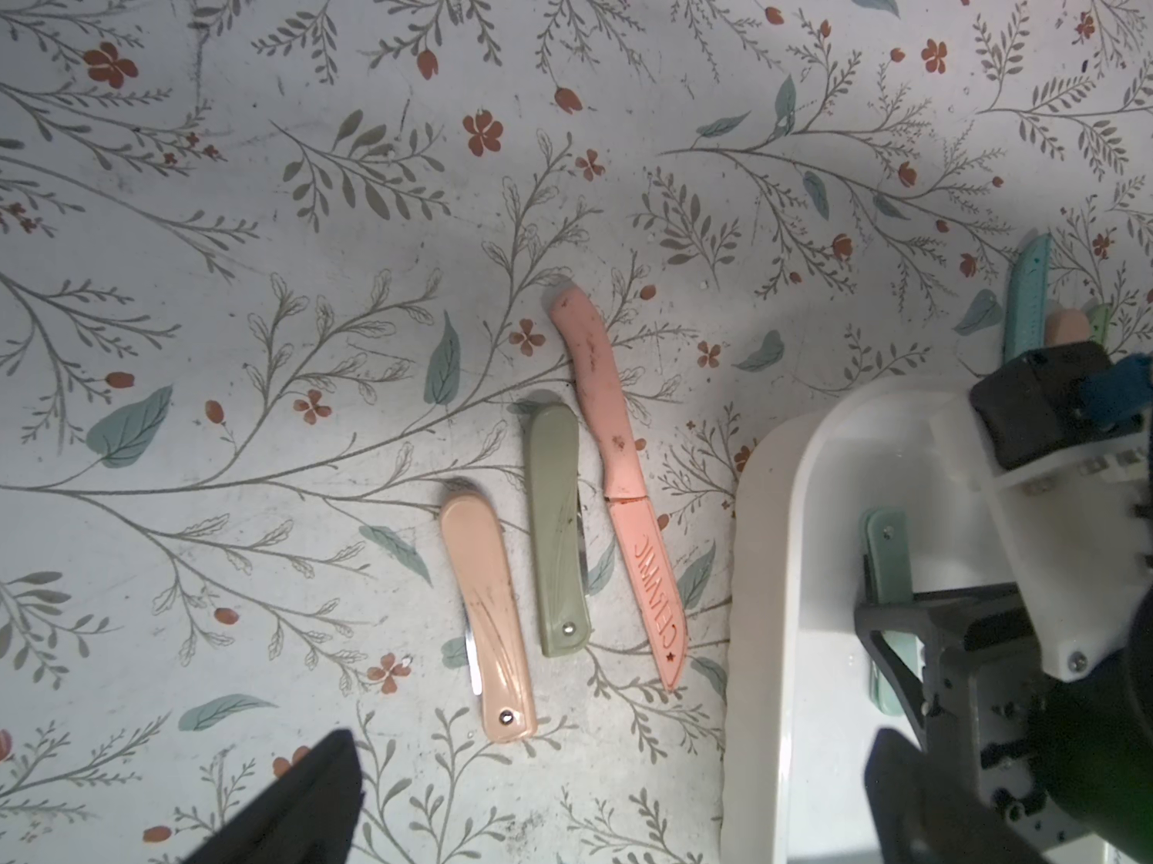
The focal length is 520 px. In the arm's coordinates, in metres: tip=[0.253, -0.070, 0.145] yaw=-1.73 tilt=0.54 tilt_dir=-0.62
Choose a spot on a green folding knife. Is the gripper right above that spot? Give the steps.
Green folding knife: pixel (556, 528)
Where the gripper would land: (532, 590)
Error right in the image ≈ 0.009 m
Error up in the image ≈ 0.025 m
Image right, in the arm's axes = (cos(yaw), sin(yaw)) = (cos(-1.73), sin(-1.73)) = (-0.159, -0.987)
Image up, in the arm's axes = (-sin(yaw), cos(yaw)) = (0.987, -0.159)
Move = error right × image right + error up × image up = 0.009 × (-0.159, -0.987) + 0.025 × (0.987, -0.159) = (0.023, -0.013) m
Target = tip + move = (0.253, -0.070) + (0.023, -0.013) = (0.276, -0.083) m
Length of the move = √(0.023² + (-0.013)²) = 0.026 m
Lined up (within 0.02 m)? 0.026 ≥ 0.02, so no
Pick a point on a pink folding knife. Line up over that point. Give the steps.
Pink folding knife: pixel (489, 616)
Where the gripper would land: (532, 590)
Error right in the image ≈ -0.018 m
Error up in the image ≈ -0.008 m
Image right, in the arm's axes = (cos(yaw), sin(yaw)) = (cos(-1.73), sin(-1.73)) = (-0.159, -0.987)
Image up, in the arm's axes = (-sin(yaw), cos(yaw)) = (0.987, -0.159)
Move = error right × image right + error up × image up = -0.018 × (-0.159, -0.987) + (-0.008) × (0.987, -0.159) = (-0.005, 0.019) m
Target = tip + move = (0.253, -0.070) + (-0.005, 0.019) = (0.248, -0.051) m
Length of the move = √((-0.005)² + 0.019²) = 0.01965 m
Lined up before moving (within 0.02 m)? 0.01965 < 0.02, so yes
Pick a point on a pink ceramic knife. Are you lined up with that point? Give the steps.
Pink ceramic knife: pixel (633, 495)
Where the gripper would land: (532, 590)
Error right in the image ≈ 0.044 m
Error up in the image ≈ 0.037 m
Image right, in the arm's axes = (cos(yaw), sin(yaw)) = (cos(-1.73), sin(-1.73)) = (-0.159, -0.987)
Image up, in the arm's axes = (-sin(yaw), cos(yaw)) = (0.987, -0.159)
Move = error right × image right + error up × image up = 0.044 × (-0.159, -0.987) + 0.037 × (0.987, -0.159) = (0.030, -0.049) m
Target = tip + move = (0.253, -0.070) + (0.030, -0.049) = (0.283, -0.119) m
Length of the move = √(0.030² + (-0.049)²) = 0.057 m
Lined up (within 0.02 m)? 0.057 ≥ 0.02, so no
